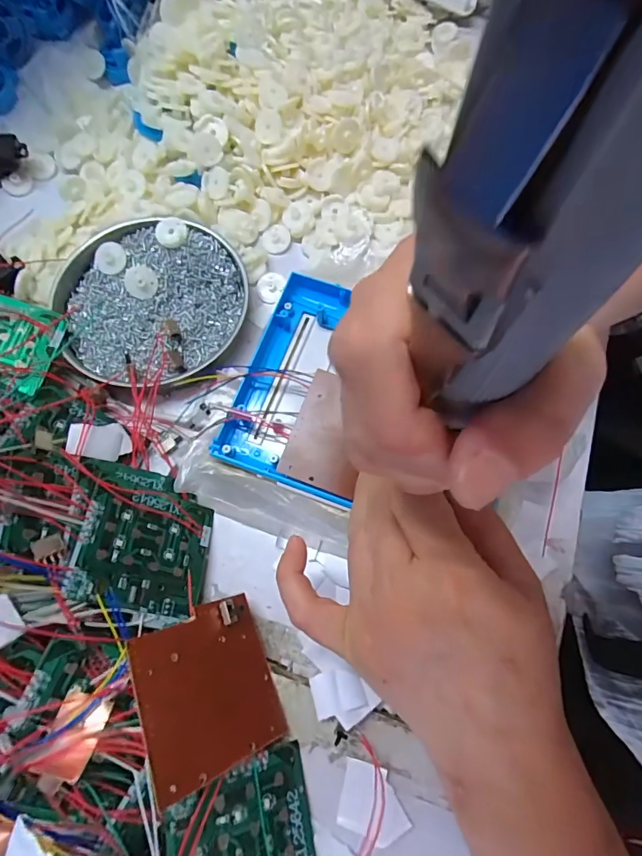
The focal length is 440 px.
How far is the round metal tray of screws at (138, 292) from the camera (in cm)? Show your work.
Edge pixels: (51, 302), (248, 302)
Actual size ≈ 14.3 cm
Size in pixels = 248 - 51 = 197 px
Depth = focal length · actual size / size in pixels = 440 · 14.3 / 197 = 31.9 cm
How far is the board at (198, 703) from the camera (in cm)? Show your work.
Edge pixels: (242, 594), (160, 811)
Actual size ≈ 11.5 cm
Size in pixels = √((242 - 160)² + (811 - 594)²) = 232 px
Depth = focal length · actual size / size in pixels = 440 · 11.5 / 232 = 21.8 cm
